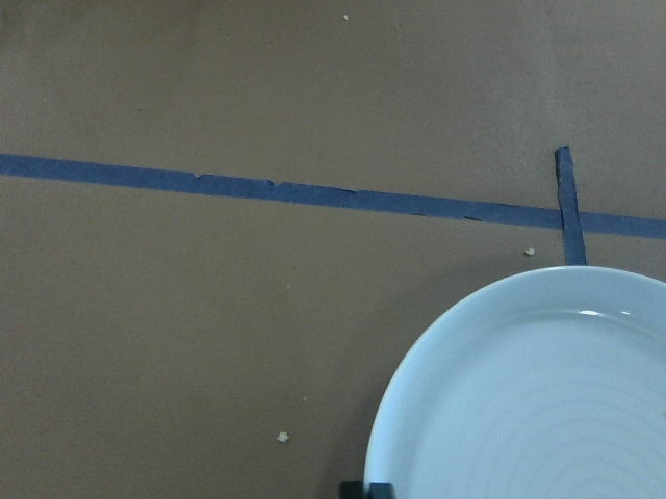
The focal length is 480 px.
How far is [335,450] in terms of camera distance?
0.577 ft

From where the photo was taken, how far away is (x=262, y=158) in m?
0.216

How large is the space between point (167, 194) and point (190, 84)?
0.190 ft

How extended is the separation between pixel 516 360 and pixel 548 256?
5.7 centimetres

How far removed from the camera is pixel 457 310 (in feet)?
0.572

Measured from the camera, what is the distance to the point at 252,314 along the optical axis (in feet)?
0.625

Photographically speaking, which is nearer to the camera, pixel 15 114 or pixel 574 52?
pixel 15 114

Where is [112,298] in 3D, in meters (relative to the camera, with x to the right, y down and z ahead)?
(-0.085, 0.018, 0.187)

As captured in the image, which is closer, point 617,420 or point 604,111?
point 617,420

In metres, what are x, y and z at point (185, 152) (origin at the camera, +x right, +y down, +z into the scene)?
(-0.065, -0.044, 0.213)

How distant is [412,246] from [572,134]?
0.107 m

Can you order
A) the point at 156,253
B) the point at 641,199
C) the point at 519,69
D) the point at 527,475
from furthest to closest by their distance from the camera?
1. the point at 519,69
2. the point at 641,199
3. the point at 156,253
4. the point at 527,475

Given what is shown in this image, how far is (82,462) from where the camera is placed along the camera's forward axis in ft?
0.547

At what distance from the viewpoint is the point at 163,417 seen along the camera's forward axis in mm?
174

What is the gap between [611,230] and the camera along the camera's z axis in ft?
0.729

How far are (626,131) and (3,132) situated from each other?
29.3 cm

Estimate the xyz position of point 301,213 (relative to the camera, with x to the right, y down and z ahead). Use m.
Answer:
(-0.014, -0.017, 0.208)

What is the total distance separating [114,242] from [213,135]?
0.063 m

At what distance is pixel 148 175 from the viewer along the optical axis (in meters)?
0.207

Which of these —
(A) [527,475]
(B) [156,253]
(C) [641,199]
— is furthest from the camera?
(C) [641,199]

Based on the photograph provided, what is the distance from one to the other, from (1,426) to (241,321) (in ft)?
0.293

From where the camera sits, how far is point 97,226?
19.7 cm

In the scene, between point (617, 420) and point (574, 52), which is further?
point (574, 52)
